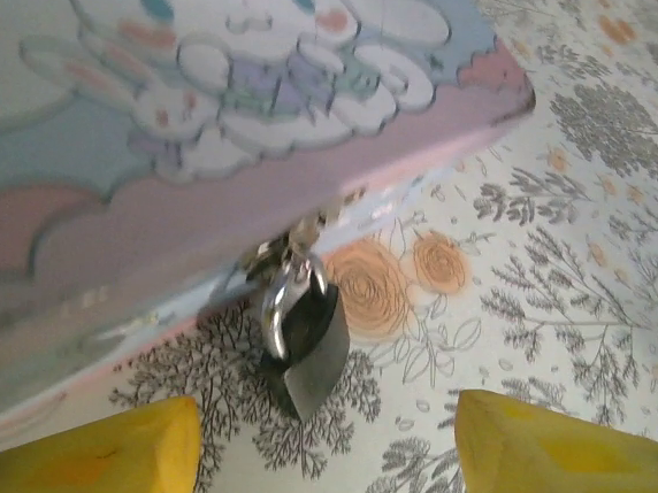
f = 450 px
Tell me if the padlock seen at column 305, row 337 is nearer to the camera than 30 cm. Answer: Yes.
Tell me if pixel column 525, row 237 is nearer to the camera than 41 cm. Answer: Yes.
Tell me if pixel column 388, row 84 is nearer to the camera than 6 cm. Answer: No.
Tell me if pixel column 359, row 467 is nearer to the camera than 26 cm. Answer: Yes.
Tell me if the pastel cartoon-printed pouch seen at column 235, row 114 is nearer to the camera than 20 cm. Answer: Yes.
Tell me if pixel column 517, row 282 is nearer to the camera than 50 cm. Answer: Yes.
